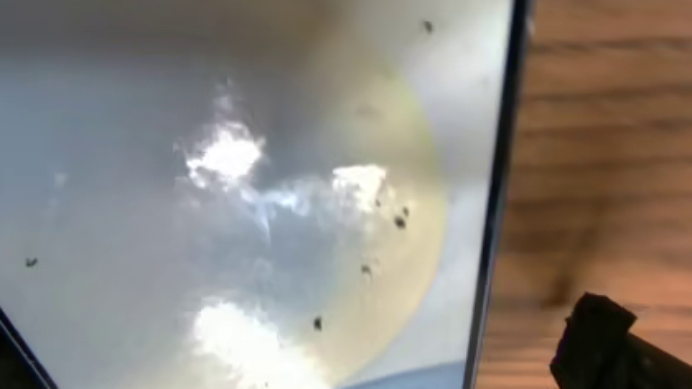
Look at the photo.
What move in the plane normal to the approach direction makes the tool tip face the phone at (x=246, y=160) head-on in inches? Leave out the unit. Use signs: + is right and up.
[-0.1, 1.6]
